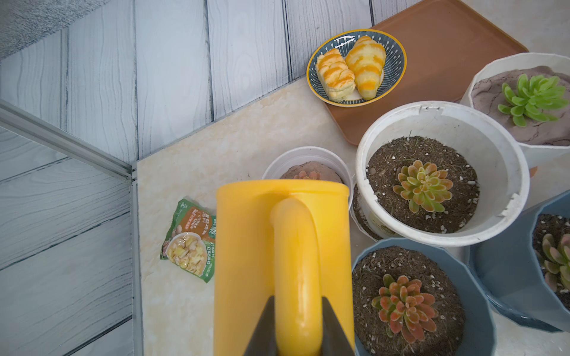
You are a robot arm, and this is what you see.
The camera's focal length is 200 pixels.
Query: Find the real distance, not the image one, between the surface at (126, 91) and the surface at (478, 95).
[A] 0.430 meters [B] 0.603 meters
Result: B
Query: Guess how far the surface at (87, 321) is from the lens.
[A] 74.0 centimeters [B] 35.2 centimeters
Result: B
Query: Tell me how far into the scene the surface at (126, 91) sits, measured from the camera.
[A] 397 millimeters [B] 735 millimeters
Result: A
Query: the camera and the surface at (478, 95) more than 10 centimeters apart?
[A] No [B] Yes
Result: B
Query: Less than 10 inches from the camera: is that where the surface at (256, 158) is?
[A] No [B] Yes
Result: A
